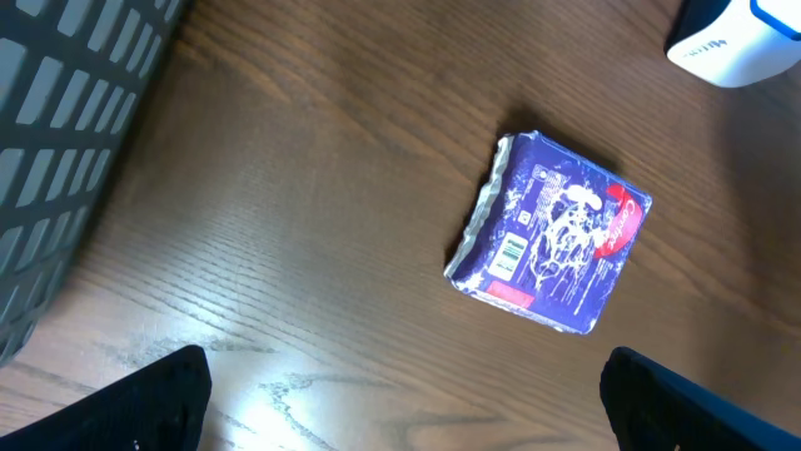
Q: If you cut the picture in two and binned the half without the purple foil packet at (560, 212), which half, right or left, did you bin?
A: left
Q: After the wrist spins the camera 360 degrees about its viewing axis, where does the purple foil packet at (560, 212) appear, left or right?
A: right
